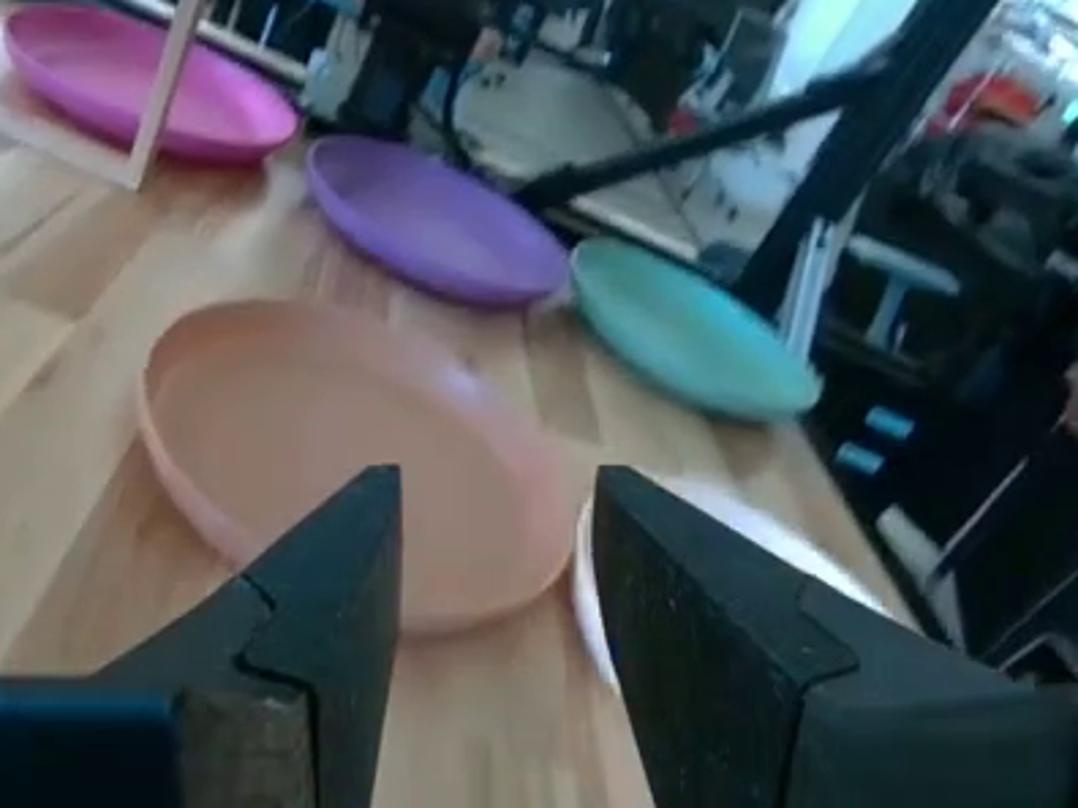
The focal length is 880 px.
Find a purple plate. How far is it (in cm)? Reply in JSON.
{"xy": [420, 219], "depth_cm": 64.2}
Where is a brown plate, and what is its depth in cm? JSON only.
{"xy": [295, 398], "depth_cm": 39.6}
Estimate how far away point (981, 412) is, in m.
0.810
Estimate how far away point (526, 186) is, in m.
0.734
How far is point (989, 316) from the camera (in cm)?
81.5
